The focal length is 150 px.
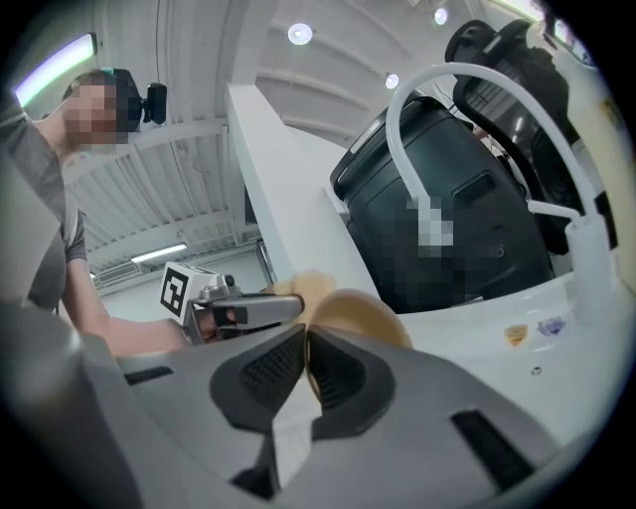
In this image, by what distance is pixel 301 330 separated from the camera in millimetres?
106

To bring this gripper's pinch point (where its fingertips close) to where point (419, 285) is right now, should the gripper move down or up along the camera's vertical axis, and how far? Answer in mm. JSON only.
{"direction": "down", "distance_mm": 43}

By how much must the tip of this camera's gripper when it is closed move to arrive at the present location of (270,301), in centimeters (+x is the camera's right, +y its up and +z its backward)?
(-3.8, 0.1, -5.0)

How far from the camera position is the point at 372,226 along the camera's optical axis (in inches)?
19.66

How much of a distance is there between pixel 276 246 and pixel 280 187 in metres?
0.202

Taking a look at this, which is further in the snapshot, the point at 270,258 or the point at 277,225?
the point at 270,258

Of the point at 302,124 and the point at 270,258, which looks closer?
the point at 270,258

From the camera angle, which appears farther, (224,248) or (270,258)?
(224,248)

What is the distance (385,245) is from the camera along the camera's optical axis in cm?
47.3

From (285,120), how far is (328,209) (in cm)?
428.5

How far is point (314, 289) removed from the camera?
174 mm

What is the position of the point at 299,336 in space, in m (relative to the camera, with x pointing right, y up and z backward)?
(-0.009, -0.061, -0.104)

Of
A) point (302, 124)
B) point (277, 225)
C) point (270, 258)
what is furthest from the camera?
point (302, 124)

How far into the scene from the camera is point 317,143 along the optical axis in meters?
2.297

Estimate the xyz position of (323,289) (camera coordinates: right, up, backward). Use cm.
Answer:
(1.4, -4.3, -17.7)

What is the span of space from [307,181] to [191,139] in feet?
6.222

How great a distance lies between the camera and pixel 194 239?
293.1cm

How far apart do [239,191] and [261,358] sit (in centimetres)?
258.0

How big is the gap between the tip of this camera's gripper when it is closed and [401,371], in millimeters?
75

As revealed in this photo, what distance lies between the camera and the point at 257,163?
48.2 cm

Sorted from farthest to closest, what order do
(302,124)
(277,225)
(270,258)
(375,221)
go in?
1. (302,124)
2. (270,258)
3. (375,221)
4. (277,225)

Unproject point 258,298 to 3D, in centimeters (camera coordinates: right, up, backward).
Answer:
(-6.0, -5.0, -16.0)

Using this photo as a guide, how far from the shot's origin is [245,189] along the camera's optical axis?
7.061 feet

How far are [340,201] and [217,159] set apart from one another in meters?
2.072

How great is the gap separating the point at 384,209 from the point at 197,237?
3.793 m

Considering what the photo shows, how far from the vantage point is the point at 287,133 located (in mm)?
627

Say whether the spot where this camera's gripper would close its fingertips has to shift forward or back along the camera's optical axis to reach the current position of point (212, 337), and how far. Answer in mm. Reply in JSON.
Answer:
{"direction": "forward", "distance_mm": 43}
